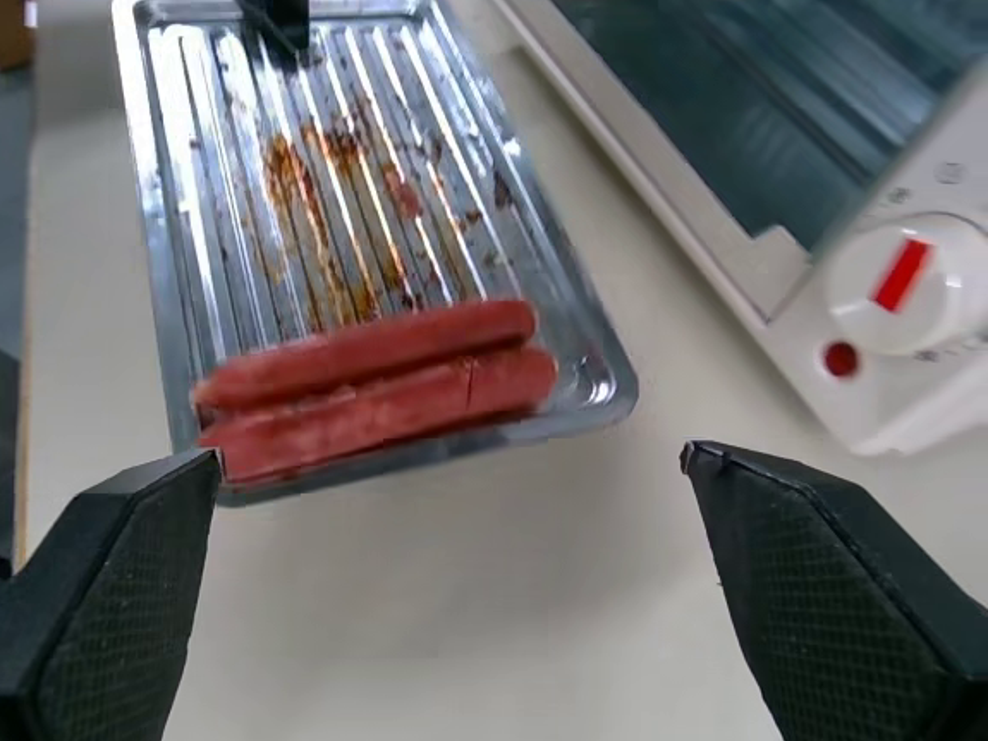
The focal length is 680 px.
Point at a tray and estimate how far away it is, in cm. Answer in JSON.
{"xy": [353, 183], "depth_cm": 28.3}
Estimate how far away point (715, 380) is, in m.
0.264
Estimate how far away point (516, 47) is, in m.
0.379
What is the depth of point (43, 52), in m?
0.313
